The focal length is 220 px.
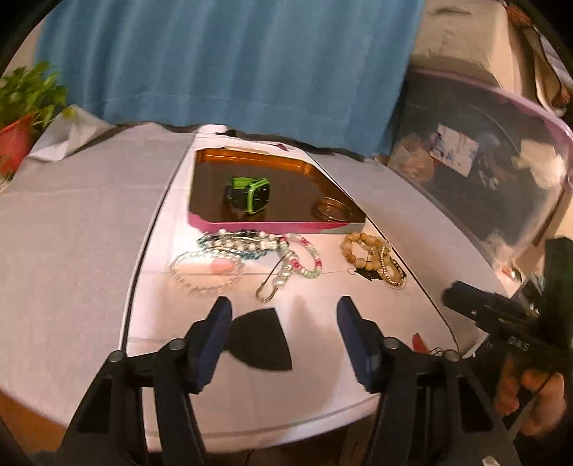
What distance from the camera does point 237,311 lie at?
16.8 centimetres

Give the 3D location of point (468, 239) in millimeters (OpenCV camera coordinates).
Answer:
(480, -10, 430)

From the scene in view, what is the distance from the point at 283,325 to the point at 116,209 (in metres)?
0.25

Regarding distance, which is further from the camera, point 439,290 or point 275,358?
point 439,290

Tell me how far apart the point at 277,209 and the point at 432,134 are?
0.60m

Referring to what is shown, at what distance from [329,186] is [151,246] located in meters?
0.33

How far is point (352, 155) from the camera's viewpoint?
726mm

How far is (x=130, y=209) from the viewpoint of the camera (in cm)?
23.0

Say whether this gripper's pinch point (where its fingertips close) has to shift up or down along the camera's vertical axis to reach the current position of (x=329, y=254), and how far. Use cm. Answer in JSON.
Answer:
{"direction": "up", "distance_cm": 2.2}

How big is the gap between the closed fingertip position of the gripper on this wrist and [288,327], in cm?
5.0

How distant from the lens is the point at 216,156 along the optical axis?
0.41 metres

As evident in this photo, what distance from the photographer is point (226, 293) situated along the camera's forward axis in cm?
17.9

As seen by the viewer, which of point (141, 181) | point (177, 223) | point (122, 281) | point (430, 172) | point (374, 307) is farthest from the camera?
point (430, 172)

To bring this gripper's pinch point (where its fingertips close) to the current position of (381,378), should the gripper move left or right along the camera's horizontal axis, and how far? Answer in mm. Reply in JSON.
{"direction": "right", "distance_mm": 34}

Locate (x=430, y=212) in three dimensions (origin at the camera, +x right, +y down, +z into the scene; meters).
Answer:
(0.383, -0.083, 0.486)

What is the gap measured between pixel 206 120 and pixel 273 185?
384mm

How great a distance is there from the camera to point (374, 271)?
25.3 cm

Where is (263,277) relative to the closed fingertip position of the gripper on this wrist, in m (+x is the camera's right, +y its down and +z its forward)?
(-0.020, -0.003, 0.073)

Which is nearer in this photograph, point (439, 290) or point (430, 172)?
point (439, 290)

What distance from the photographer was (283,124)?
0.57 meters

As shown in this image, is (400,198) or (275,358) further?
(400,198)

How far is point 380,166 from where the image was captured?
2.348ft

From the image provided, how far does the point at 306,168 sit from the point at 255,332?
15.84 inches

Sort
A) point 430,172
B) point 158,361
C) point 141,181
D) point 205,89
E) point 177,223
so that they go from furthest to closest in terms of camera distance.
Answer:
point 430,172 → point 205,89 → point 141,181 → point 177,223 → point 158,361

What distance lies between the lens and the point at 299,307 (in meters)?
0.19

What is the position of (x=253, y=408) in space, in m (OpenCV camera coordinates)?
(-0.020, 0.105, 0.111)

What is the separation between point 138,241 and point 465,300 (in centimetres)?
32.3
